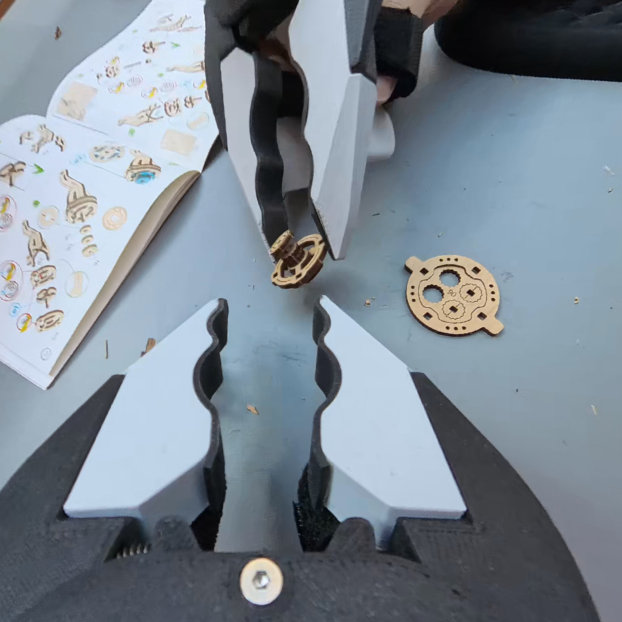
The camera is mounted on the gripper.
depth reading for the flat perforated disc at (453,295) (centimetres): 18.0
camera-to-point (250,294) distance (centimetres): 18.8
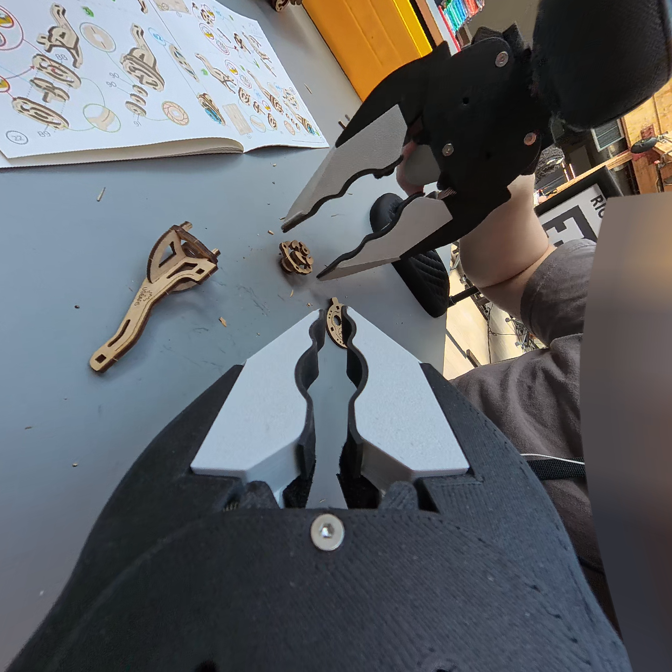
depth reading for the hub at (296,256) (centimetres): 21.9
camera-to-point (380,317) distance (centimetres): 30.5
